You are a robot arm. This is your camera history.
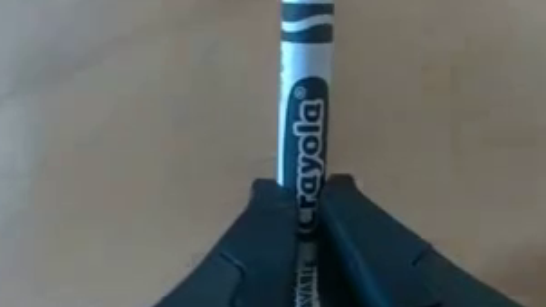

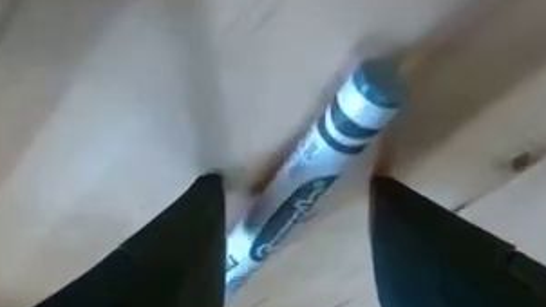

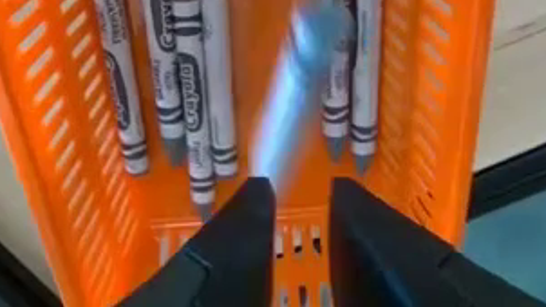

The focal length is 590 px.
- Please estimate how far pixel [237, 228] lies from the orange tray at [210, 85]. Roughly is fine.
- Around 4in.
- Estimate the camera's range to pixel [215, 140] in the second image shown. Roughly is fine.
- Around 4in.
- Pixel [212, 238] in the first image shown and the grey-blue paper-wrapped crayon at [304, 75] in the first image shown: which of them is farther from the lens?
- Pixel [212, 238] in the first image shown.
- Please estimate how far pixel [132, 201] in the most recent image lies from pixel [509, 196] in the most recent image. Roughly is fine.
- Around 6in.
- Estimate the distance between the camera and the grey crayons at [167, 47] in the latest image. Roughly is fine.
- Around 7in.
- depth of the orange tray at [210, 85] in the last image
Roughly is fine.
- Around 7in.
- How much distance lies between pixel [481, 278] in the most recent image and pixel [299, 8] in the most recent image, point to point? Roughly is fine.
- Around 5in.
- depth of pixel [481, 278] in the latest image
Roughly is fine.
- Around 3in.
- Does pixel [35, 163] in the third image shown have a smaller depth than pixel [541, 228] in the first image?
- No.
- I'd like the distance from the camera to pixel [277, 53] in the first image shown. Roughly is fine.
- Around 4in.
